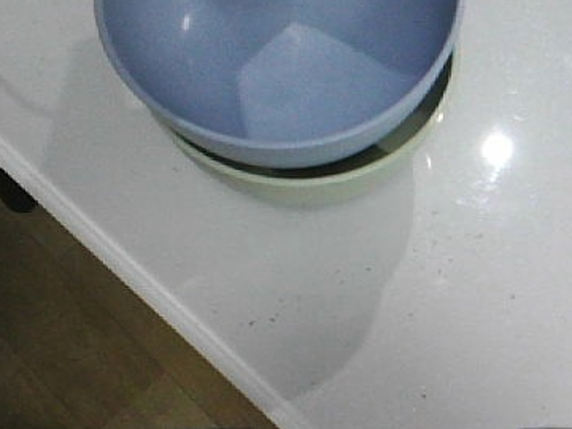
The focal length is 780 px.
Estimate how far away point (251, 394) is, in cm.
33.0
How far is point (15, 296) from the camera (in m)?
1.169
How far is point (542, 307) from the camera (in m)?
0.351
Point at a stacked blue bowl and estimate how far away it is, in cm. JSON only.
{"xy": [282, 27], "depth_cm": 36.9}
